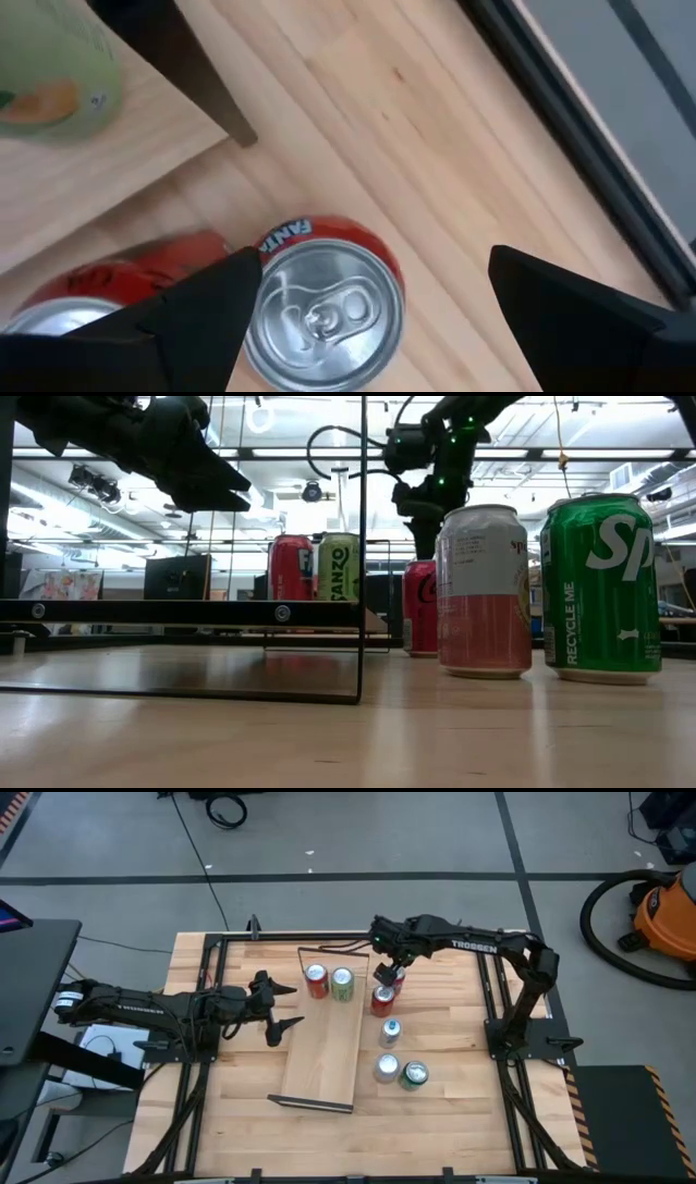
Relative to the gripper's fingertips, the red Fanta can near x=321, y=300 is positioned 1.8 cm to the left, 1.5 cm down and 0.1 cm back.
